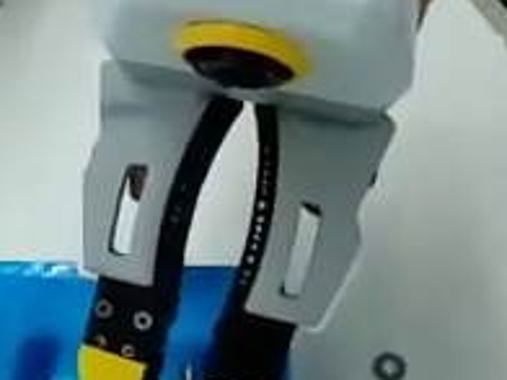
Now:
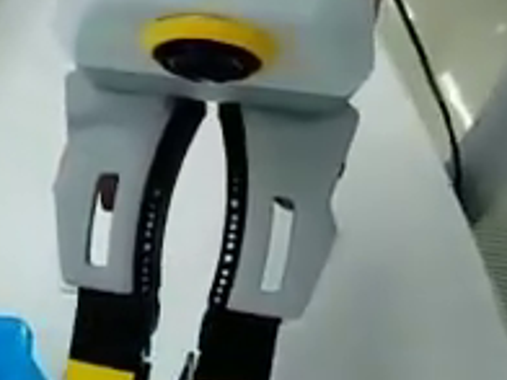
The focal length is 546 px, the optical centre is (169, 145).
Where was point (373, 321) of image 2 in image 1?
out of view
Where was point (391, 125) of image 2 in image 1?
out of view
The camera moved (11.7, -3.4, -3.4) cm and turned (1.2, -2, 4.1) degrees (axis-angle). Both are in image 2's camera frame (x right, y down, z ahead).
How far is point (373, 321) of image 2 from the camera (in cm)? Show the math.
Same point in image 1: out of view, so can't triangulate
Depth ≈ 26.6 cm
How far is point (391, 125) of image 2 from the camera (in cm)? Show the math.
Same point in image 1: out of view, so can't triangulate
Depth ≈ 38.8 cm
